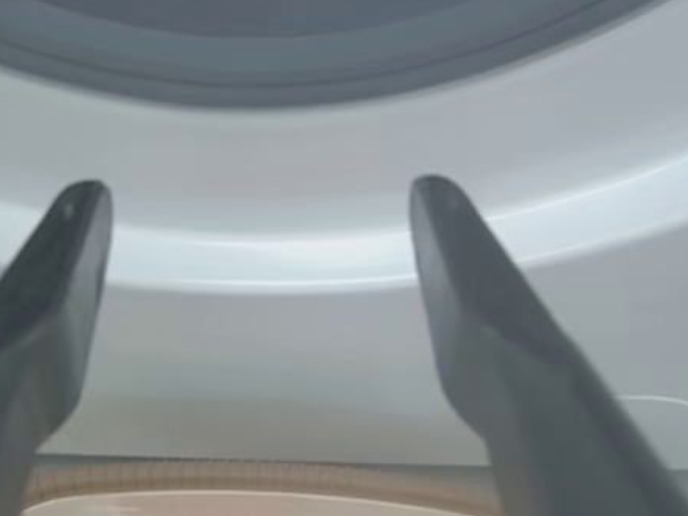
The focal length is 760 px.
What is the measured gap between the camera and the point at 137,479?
32.4 cm

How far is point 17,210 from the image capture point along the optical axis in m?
0.271

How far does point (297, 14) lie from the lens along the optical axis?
22.6 cm

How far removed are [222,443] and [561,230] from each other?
0.226 meters

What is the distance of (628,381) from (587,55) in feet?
0.614

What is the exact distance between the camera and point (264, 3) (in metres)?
0.232

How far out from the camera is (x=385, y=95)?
0.234m

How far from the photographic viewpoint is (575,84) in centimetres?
23.5

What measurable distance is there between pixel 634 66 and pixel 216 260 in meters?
0.158

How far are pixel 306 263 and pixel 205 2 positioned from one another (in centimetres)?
10.5

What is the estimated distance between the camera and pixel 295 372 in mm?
346

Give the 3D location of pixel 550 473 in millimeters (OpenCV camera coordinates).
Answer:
(18, 19, 72)

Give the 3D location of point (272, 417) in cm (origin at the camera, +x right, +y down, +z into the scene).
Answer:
(-3.7, 7.8, 38.9)

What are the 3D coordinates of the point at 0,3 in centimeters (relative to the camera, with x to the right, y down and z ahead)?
(-9.8, -7.1, 20.1)

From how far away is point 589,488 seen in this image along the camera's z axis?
0.225ft

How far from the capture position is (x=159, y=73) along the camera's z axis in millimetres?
224
